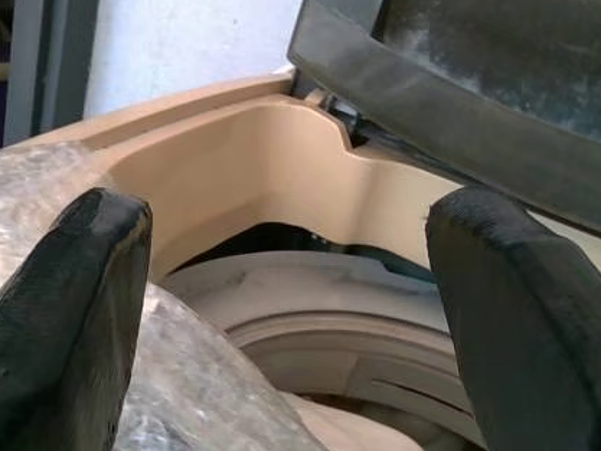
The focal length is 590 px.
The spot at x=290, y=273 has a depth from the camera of 451 mm.
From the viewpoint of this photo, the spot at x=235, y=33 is 614 mm away.
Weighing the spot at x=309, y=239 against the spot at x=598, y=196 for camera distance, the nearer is the spot at x=598, y=196.
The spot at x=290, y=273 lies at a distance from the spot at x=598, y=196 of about 212 mm.
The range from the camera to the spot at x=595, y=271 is 76 mm.
